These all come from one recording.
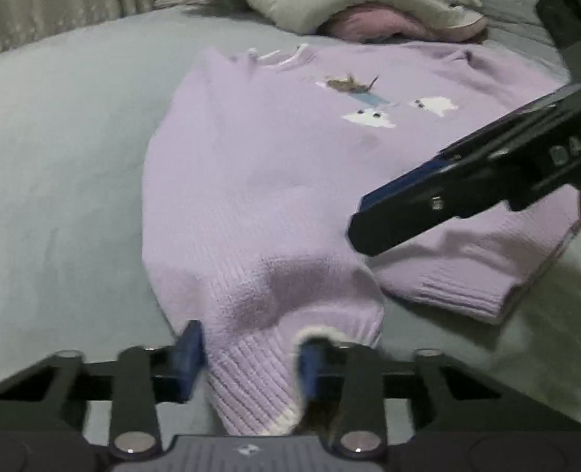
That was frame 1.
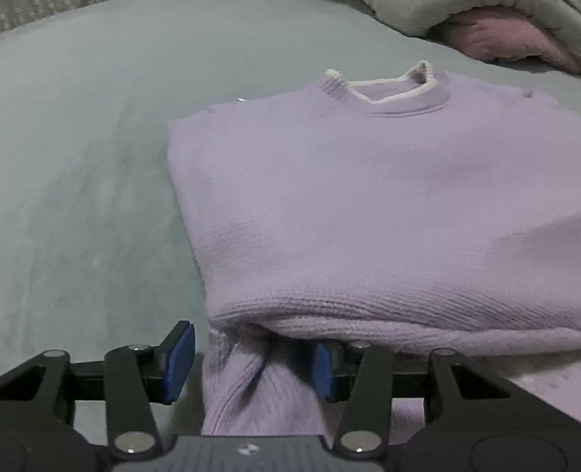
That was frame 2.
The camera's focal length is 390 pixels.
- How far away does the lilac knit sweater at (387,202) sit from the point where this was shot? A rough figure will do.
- Approx. 20 cm
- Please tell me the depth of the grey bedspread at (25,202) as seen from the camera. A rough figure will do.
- Approx. 24 cm
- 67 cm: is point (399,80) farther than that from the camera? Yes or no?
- No
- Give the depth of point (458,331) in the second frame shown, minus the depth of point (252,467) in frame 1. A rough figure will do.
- 9 cm
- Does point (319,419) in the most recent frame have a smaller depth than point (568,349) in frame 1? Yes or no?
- Yes
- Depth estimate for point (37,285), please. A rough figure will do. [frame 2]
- Approx. 19 cm
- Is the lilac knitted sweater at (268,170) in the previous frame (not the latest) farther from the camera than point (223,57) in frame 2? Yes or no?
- No
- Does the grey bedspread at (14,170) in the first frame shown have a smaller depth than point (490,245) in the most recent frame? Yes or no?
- No
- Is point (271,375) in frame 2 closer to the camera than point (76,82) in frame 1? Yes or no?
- Yes
